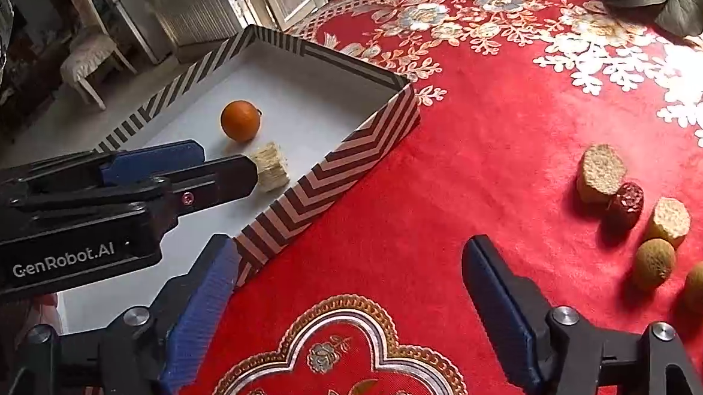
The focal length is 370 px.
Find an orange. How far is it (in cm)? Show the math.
Position in the image: (241, 120)
Edges: (232, 140), (248, 101)
Size in the image = √((248 - 232)² + (140 - 101)²) = 42 px
Actual size ≈ 3.3 cm
Depth = focal length × actual size / size in the image = 370 × 3.3 / 42 = 29.1 cm
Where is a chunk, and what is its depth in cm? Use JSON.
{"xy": [271, 174], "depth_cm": 23.3}
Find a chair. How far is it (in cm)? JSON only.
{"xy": [87, 44], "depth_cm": 237.2}
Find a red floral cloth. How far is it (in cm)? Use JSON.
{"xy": [491, 109], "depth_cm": 24.2}
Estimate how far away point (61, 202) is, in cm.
9.9
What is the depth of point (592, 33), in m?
0.26
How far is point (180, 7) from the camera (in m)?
2.04
